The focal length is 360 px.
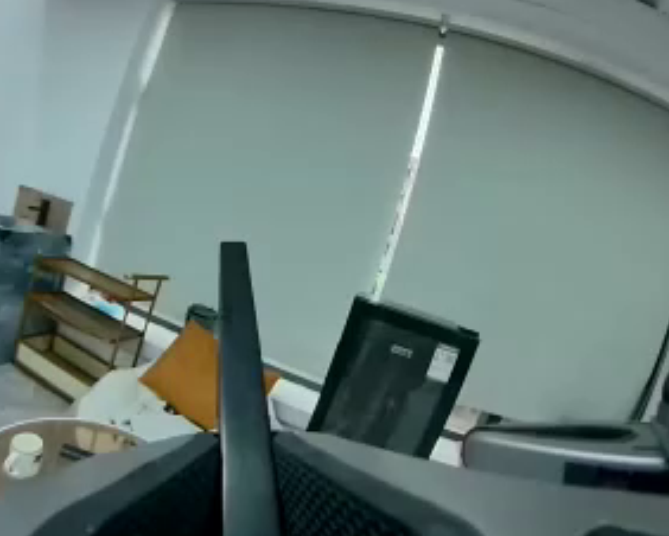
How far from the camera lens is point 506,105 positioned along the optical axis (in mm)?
1788

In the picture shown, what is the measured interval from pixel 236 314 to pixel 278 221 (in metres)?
1.774

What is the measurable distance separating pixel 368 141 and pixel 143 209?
1355 mm

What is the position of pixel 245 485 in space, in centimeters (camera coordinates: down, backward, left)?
(6.6, -9.7, 2.4)

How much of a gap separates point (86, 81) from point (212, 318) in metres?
1.707

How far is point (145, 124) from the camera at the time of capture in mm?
1899

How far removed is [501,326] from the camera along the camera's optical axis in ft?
5.978

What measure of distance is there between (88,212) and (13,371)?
40.84 inches

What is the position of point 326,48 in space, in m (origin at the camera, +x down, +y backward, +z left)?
(-1.213, -1.828, -0.004)

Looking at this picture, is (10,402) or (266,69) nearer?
(10,402)

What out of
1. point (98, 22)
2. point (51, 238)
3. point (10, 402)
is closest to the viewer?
point (10, 402)

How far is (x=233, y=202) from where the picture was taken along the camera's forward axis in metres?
1.883

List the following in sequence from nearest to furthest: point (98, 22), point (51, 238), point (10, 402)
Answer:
point (10, 402) → point (51, 238) → point (98, 22)

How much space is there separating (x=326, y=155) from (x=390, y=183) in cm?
36.0

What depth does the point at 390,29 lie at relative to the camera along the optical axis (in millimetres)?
1808

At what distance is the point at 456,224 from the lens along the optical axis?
1822 millimetres

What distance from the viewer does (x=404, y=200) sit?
183.2cm

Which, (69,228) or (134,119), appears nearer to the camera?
(69,228)

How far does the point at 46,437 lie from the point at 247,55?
2.088 m

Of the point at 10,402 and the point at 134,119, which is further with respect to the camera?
the point at 134,119

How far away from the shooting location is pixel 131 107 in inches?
73.41

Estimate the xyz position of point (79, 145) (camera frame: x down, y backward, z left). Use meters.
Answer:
(-0.757, -1.730, 1.505)

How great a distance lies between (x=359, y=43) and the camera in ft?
5.964
